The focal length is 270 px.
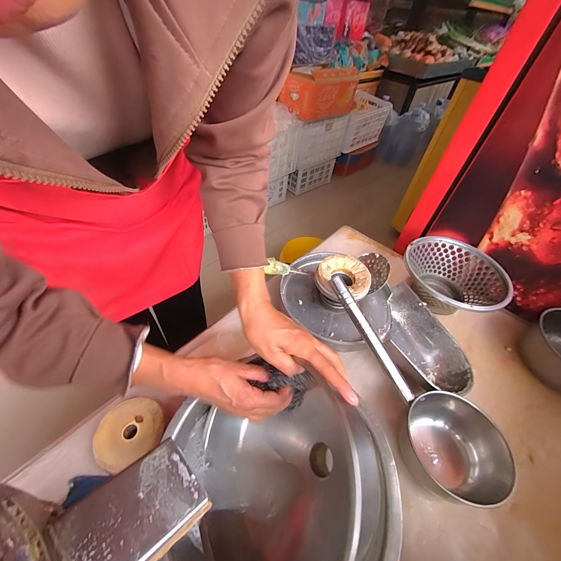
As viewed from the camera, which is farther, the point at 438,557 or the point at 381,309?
the point at 381,309

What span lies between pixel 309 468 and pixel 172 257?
464 millimetres

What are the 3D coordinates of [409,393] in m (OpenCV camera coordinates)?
(0.213, 0.186, 0.446)

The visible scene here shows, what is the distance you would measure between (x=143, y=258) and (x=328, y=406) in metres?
0.436

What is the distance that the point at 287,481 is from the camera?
1.274ft

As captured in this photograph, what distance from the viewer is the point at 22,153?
0.130 metres

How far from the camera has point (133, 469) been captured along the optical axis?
6.32 inches

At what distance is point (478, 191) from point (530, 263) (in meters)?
0.203

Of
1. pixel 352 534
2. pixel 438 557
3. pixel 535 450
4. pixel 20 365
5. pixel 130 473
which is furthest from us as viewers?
pixel 535 450

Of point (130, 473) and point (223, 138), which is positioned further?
point (223, 138)

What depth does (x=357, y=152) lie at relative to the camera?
2288mm

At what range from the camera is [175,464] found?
16.7 cm

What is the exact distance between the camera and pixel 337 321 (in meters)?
0.558

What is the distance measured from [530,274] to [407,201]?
102.3 centimetres

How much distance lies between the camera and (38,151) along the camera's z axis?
13.9cm

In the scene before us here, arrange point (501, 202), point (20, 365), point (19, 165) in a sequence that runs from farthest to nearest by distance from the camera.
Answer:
point (501, 202) > point (20, 365) > point (19, 165)

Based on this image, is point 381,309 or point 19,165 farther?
point 381,309

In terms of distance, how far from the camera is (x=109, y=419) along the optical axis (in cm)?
42.1

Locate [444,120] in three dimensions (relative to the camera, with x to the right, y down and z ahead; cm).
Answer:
(79.9, -78.4, 129.8)

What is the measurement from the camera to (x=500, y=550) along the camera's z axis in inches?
15.34

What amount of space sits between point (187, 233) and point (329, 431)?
0.460 m

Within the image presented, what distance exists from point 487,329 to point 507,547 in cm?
40.4

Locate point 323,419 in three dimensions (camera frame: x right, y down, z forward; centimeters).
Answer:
(6.3, 20.5, 39.7)
